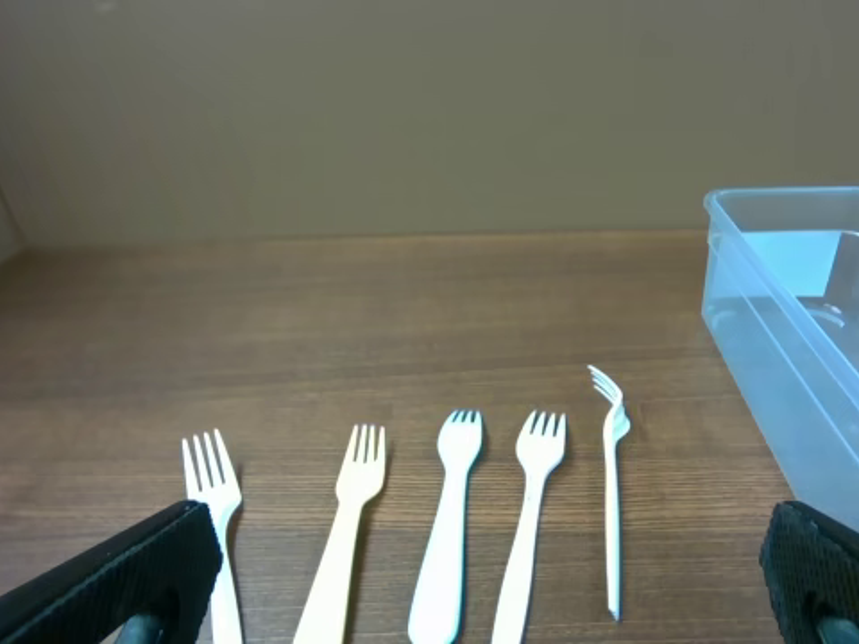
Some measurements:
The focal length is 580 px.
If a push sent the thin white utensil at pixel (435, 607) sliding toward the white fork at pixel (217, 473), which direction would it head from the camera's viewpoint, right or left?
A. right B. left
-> B. left
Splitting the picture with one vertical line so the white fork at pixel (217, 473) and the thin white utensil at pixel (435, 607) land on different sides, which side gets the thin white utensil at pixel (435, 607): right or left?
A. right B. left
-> A. right
